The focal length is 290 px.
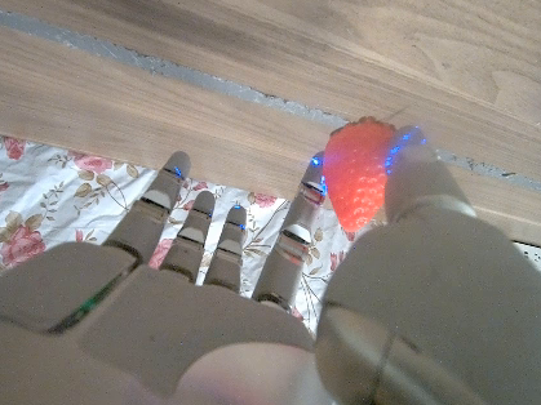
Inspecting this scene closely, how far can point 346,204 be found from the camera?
0.448ft

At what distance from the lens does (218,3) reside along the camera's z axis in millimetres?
178

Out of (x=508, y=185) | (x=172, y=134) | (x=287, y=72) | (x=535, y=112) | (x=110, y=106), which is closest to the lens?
(x=287, y=72)

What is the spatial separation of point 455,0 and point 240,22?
0.393 ft

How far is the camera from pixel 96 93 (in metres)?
0.276

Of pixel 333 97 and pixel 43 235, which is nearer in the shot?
pixel 333 97

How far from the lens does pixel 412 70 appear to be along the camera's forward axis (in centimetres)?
21.7

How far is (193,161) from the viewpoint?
0.412m

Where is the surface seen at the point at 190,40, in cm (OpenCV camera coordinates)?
(-5.7, -10.5, 20.6)

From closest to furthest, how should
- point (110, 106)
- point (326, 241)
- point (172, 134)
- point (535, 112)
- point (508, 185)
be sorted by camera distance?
point (535, 112) < point (110, 106) < point (172, 134) < point (508, 185) < point (326, 241)

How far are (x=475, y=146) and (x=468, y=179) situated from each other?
0.301ft

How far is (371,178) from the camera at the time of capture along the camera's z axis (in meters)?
0.129

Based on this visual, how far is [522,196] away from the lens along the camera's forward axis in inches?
16.68

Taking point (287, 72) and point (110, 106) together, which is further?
point (110, 106)

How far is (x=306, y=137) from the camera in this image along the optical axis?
32.0 centimetres

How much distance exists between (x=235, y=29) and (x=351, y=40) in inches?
2.98

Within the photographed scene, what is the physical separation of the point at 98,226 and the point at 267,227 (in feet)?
0.911

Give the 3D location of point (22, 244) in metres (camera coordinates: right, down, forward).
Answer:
(-0.355, 0.055, 0.386)

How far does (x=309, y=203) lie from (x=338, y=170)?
0.075ft

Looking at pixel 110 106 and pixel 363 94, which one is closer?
pixel 363 94

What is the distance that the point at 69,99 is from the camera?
0.291 metres

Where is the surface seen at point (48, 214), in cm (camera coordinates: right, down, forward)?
(-32.9, 1.7, 40.4)

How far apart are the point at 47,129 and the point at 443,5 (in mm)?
428
